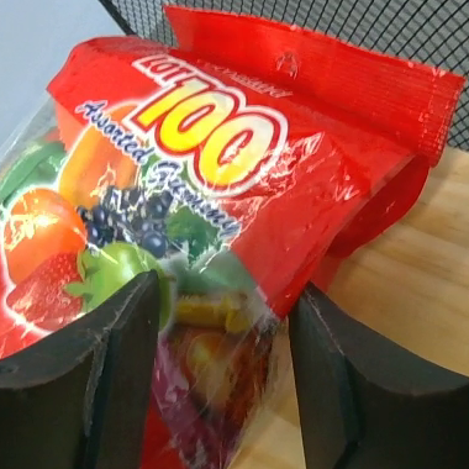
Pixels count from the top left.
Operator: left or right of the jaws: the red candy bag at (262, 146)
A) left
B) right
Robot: B
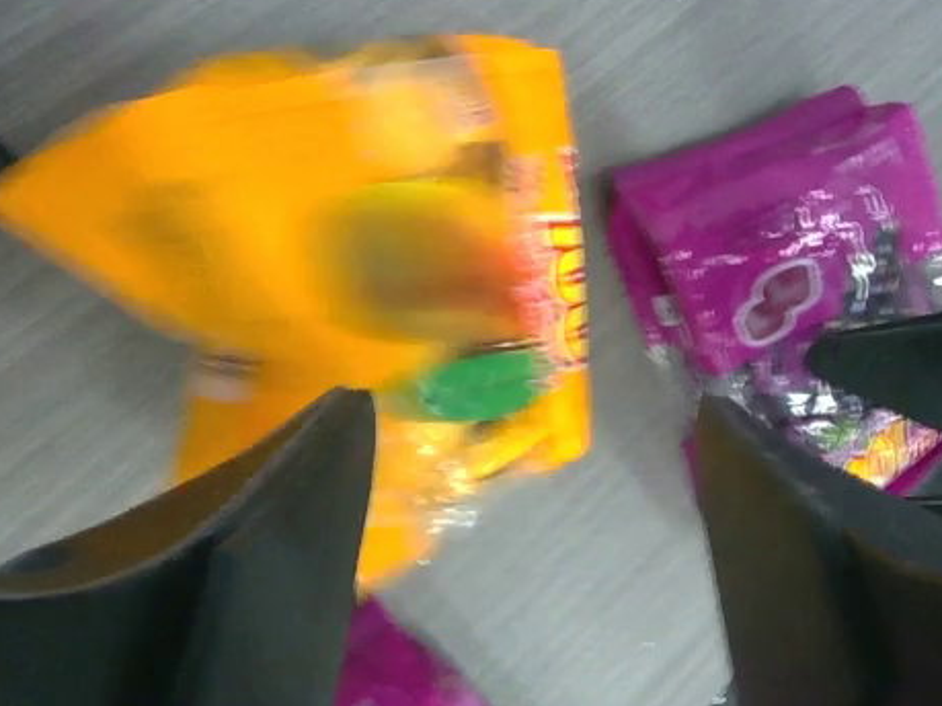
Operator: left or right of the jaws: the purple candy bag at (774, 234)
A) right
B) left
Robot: A
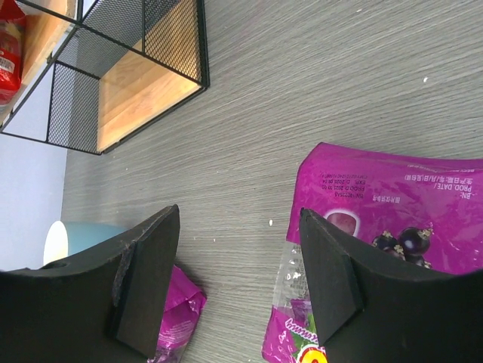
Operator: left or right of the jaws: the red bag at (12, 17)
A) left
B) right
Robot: A
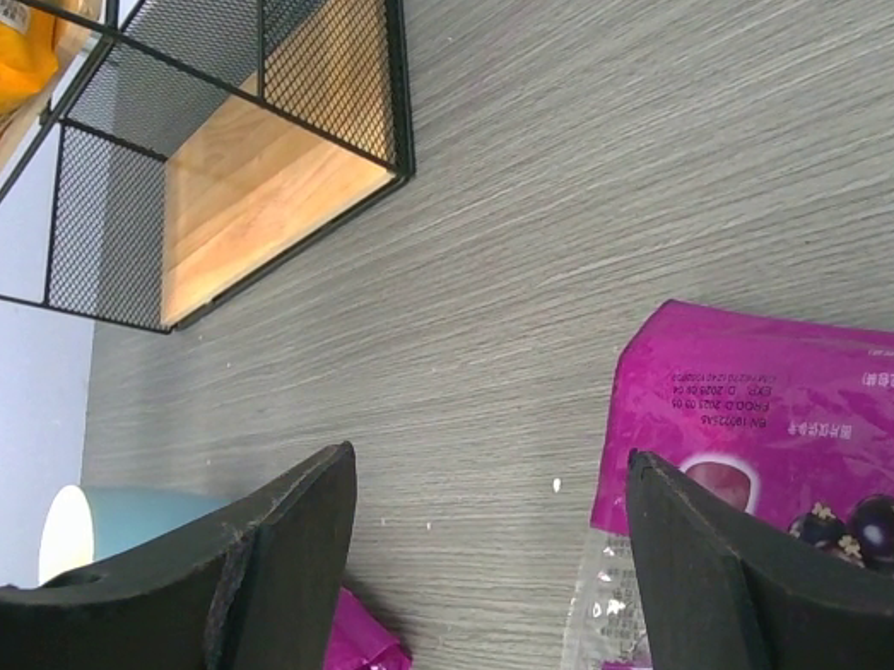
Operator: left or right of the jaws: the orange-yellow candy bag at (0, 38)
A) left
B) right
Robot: A
